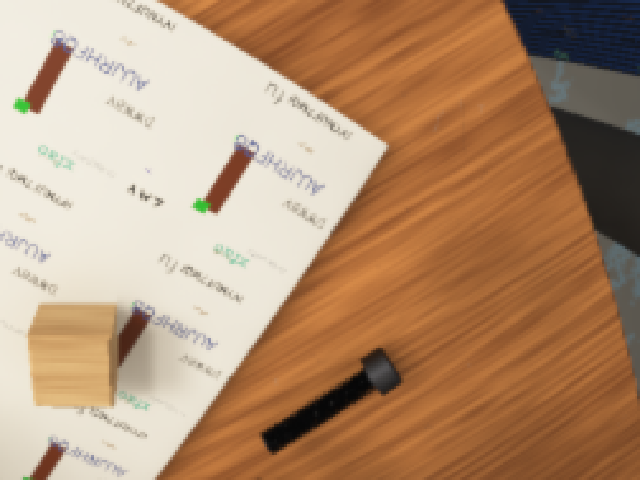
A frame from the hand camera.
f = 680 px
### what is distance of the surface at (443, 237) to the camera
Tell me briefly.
The surface at (443, 237) sits about 0.232 m away.

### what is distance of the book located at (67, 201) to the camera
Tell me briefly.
The book located at (67, 201) sits about 0.190 m away.

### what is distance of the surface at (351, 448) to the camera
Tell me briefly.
The surface at (351, 448) sits about 0.254 m away.

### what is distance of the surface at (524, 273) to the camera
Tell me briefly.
The surface at (524, 273) sits about 0.245 m away.

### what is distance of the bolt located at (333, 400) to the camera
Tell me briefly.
The bolt located at (333, 400) sits about 0.231 m away.

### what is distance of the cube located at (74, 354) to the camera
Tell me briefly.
The cube located at (74, 354) sits about 0.180 m away.

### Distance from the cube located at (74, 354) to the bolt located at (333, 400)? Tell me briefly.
I get 0.093 m.

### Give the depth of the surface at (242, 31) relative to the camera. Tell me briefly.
About 0.195 m from the camera.

